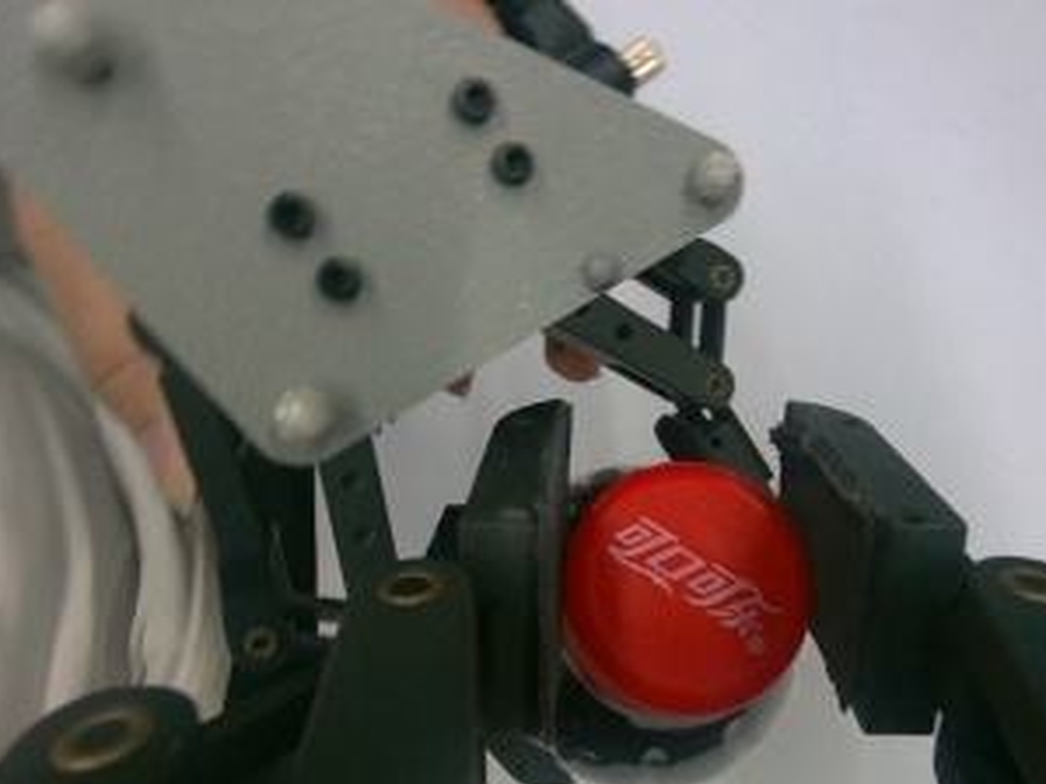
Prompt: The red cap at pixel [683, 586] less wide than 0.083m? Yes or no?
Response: Yes

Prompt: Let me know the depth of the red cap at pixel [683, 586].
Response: 10.4cm

